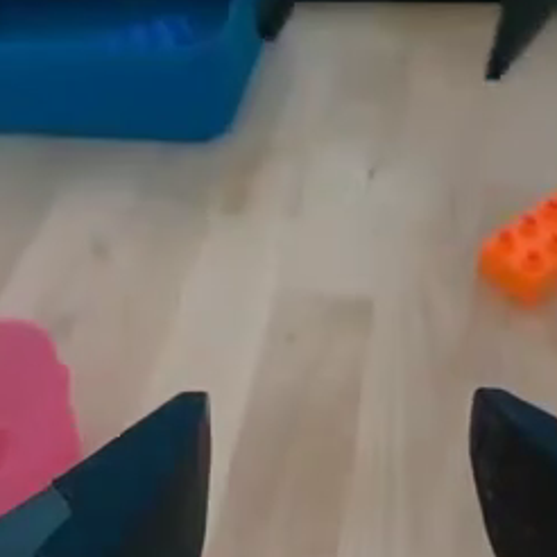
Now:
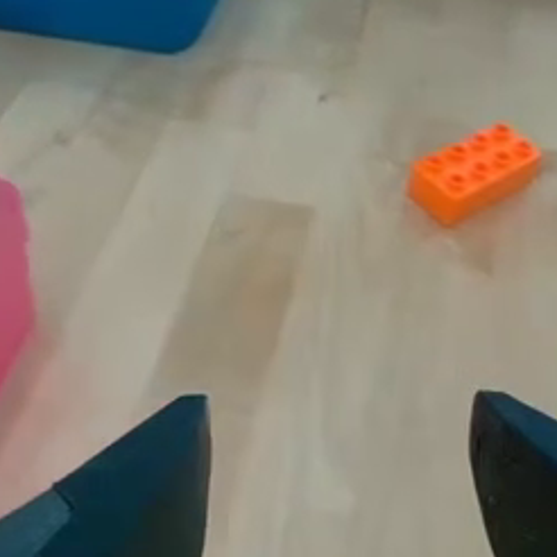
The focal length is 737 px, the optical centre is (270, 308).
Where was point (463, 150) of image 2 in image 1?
[535, 221]
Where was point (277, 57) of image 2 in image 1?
[318, 132]
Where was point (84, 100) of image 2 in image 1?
[121, 204]
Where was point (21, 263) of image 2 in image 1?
[61, 411]
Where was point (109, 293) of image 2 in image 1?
hidden
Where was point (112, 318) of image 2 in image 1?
hidden
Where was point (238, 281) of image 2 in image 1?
[301, 396]
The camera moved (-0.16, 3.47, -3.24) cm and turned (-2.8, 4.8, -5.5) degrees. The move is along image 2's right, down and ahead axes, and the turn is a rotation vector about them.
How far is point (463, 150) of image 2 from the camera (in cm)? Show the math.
Same point in image 1: (535, 221)
Lens distortion: small
Corrected for the turn = (535, 221) rotated by (2.8, -4.8, 5.5) degrees = (477, 210)
Shift in y = 210 - 150 = 60 px
Pixels from centre = 210 - 308 = -98 px
Depth = (focal length · move down - pixels from centre · move ahead) / shift = (737 · 3.47 - (-98) · (-3.24)) / 60 = (2557.39 - 317.52) / 60 = 2239.87 / 60 = 37.3 cm
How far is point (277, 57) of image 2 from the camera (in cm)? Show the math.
Same point in image 1: (318, 132)
Lens distortion: small
Corrected for the turn = (318, 132) rotated by (2.8, -4.8, 5.5) degrees = (275, 97)
Shift in y = 97 - 57 = 40 px
Pixels from centre = 97 - 308 = -211 px
Depth = (focal length · move down - pixels from centre · move ahead) / shift = (737 · 3.47 - (-211) · (-3.24)) / 40 = (2557.39 - 683.64) / 40 = 1873.75 / 40 = 46.8 cm
